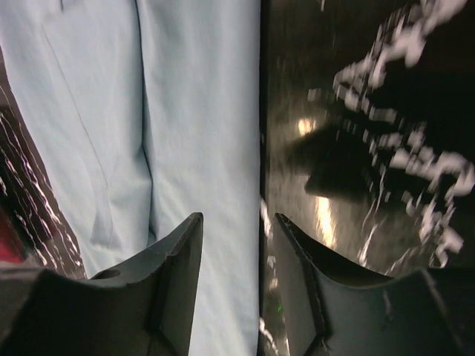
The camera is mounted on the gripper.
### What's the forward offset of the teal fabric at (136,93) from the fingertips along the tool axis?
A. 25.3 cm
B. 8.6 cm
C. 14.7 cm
B.

